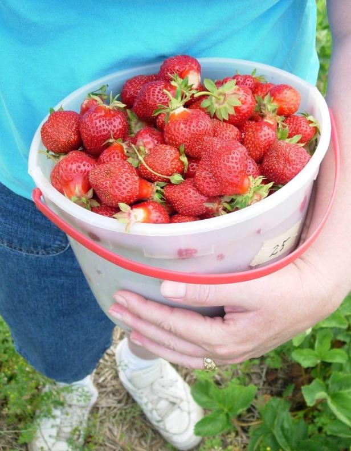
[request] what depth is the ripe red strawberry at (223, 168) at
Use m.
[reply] 0.51
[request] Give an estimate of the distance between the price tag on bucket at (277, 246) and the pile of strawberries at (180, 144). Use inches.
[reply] 4
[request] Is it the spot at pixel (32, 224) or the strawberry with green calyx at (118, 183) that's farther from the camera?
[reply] spot at pixel (32, 224)
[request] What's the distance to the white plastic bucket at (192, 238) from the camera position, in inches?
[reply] 20
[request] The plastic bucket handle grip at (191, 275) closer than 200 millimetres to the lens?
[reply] No.
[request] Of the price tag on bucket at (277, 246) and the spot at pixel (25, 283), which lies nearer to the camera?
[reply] price tag on bucket at (277, 246)
